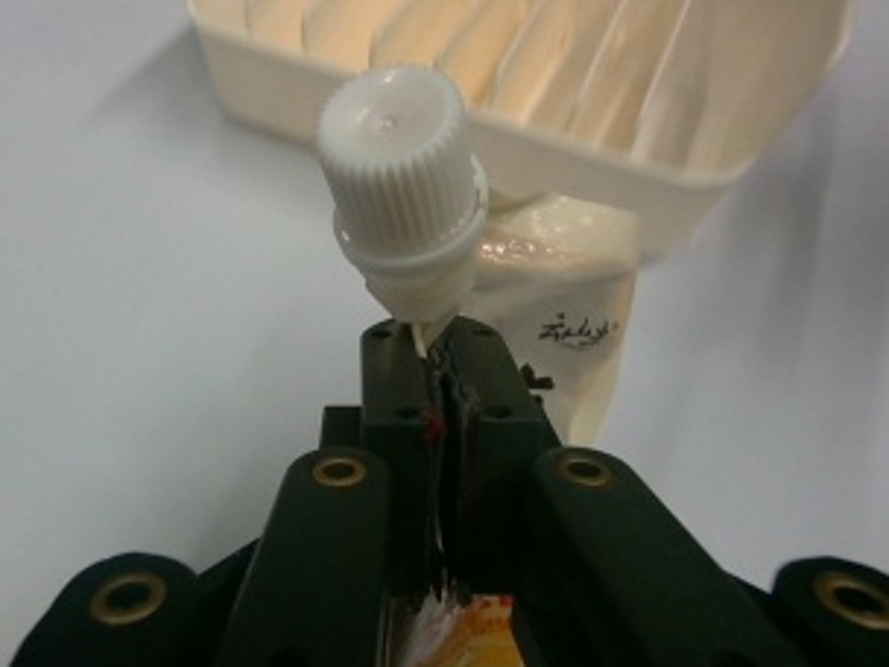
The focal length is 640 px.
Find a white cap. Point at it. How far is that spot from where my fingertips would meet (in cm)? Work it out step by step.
Where the fingertips would meet: at (423, 387), depth ≈ 11.2 cm
White cap: at (405, 179), depth ≈ 7.7 cm
Forward = object depth − fingertip depth = 7.7 − 11.2 = -3.5 cm
Right of the fingertips ≈ -0.6 cm
Down from the fingertips ≈ -2.7 cm
Distance = √(forward² + right² + down²) = √((-3.5)² + (-0.6)² + (-2.7)²) = 4.5 cm
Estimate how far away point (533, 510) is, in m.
0.07
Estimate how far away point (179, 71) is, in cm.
31.6
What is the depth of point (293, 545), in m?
0.06
